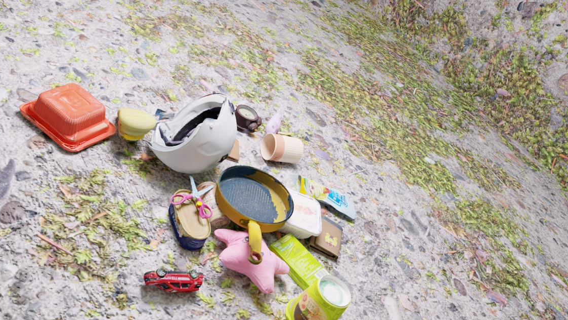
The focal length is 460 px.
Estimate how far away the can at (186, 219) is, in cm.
106.3
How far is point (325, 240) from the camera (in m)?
1.227
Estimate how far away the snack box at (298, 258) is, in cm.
113.0
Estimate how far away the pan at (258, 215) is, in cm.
105.0
